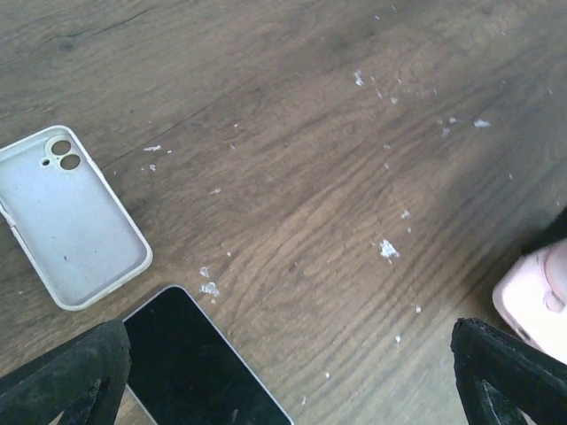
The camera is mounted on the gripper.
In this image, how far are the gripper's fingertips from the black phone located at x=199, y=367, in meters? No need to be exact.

0.19 m

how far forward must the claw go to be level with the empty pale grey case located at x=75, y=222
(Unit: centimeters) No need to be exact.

18 cm

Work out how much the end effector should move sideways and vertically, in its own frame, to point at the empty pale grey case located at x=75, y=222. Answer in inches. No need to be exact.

left 7 in, down 2 in

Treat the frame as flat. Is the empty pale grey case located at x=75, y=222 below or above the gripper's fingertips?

above

